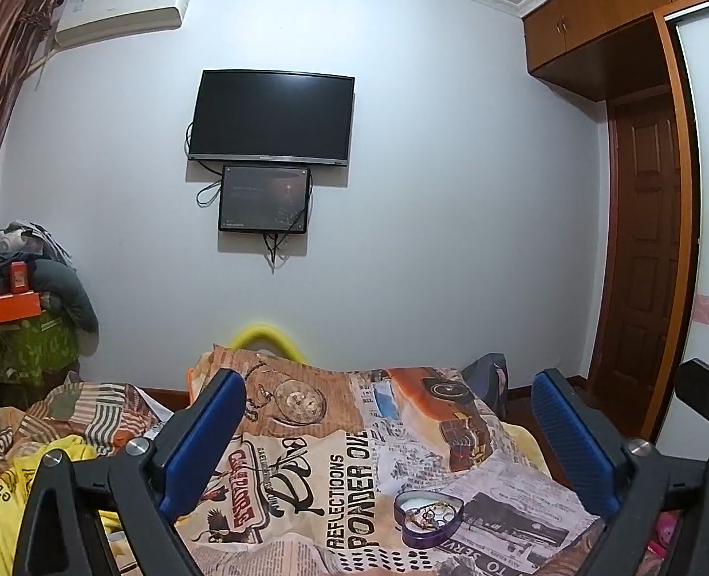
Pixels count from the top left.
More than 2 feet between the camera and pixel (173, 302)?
Yep

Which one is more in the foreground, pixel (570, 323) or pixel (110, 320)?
Pixel (110, 320)

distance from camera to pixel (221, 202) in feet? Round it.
~5 feet

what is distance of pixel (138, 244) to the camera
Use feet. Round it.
~5 feet

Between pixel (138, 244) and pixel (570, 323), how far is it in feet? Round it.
~8 feet

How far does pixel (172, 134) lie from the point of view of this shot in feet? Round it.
~5 feet

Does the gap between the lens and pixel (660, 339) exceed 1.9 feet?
Yep

